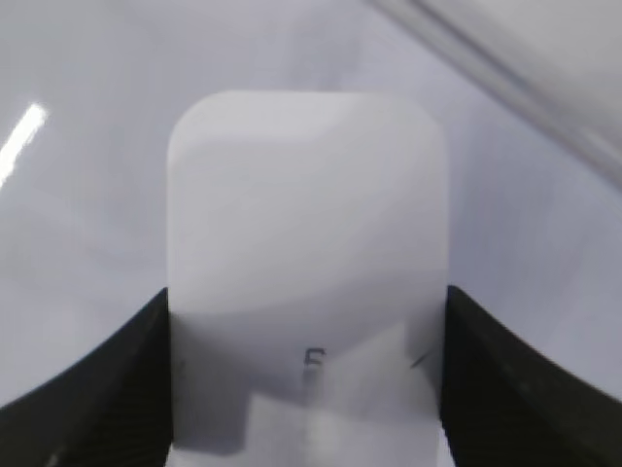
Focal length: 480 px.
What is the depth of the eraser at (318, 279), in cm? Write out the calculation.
Physical size ≈ 5.9 cm
Edges: (168, 279), (446, 279)
Size in the image = 446 - 168 = 278 px
Depth = focal length * physical size / size in the image = 480 * 5.9 / 278 = 10.2 cm
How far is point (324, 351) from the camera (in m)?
0.102
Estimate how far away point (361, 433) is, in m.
0.105
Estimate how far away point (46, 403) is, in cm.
7.1
